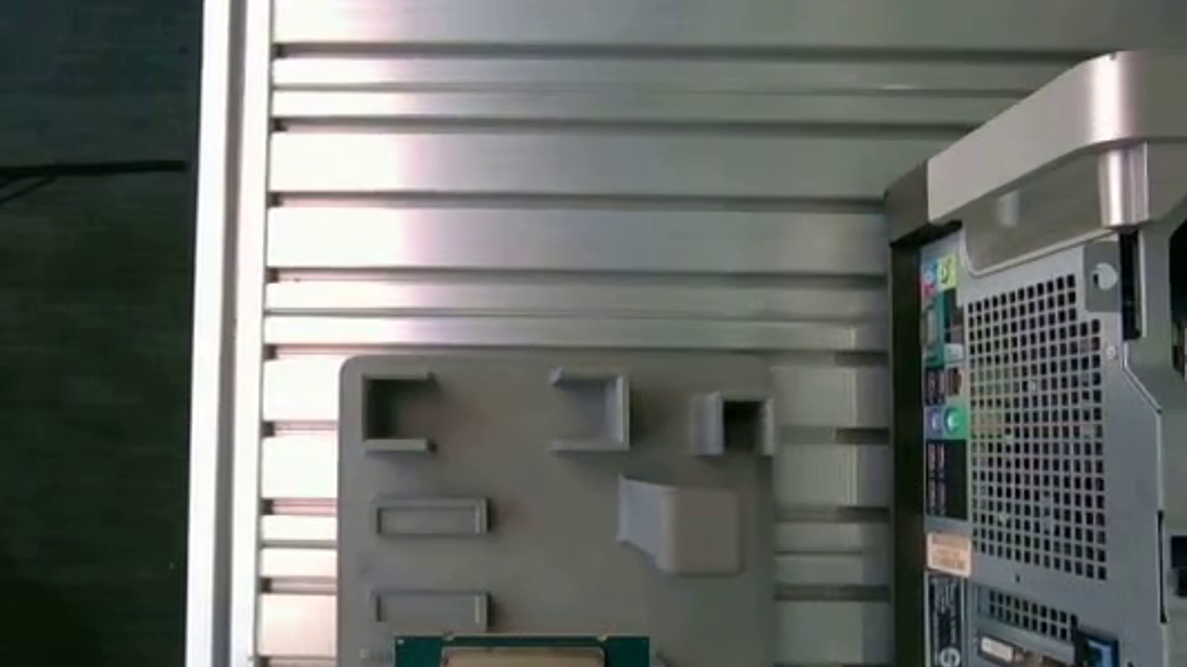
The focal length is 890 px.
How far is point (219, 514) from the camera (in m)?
0.454
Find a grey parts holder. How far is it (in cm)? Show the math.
Location: (574, 507)
Edge pixels: (341, 542), (774, 547)
Size in the image = √((774 - 341)² + (547 - 542)²) = 433 px
True size ≈ 21.7 cm
Depth = focal length · true size / size in the image = 890 · 21.7 / 433 = 44.6 cm
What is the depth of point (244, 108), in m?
0.465
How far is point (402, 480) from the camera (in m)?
0.446
